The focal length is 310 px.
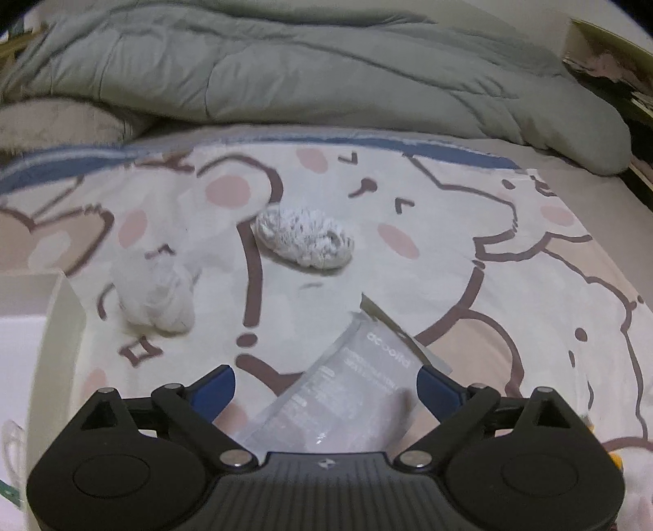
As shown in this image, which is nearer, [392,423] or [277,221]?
[392,423]

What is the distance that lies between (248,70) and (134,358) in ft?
1.545

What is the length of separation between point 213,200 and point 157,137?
301 mm

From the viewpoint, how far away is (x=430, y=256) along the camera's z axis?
0.900ft

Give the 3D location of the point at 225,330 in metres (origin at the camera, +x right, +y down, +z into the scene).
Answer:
(-0.071, 0.022, 0.206)

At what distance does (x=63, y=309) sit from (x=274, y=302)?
0.544ft

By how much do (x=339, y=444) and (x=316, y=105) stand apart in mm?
491

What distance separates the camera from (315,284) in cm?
23.9

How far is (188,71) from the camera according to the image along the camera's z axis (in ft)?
1.145

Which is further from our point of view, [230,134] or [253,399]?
[230,134]

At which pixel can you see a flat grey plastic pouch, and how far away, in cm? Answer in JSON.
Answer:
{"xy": [347, 392], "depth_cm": 17.1}

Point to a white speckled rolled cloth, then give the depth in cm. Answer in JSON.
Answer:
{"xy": [305, 238], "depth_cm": 23.0}

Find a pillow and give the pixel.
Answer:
[61, 123]

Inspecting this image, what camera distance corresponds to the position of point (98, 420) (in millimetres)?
72

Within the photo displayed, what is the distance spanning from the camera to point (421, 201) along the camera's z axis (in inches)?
12.49

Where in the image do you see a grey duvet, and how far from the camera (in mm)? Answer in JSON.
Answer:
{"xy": [327, 70], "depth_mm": 423}

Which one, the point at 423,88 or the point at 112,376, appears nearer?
the point at 112,376

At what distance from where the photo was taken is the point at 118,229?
0.249 m

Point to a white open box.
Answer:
(49, 327)

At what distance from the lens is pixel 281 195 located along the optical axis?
0.944 ft

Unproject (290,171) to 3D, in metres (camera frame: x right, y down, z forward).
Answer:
(-0.037, -0.135, 0.303)

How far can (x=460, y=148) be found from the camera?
1.479 ft

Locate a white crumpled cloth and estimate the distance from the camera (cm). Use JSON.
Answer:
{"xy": [157, 296], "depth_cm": 18.0}
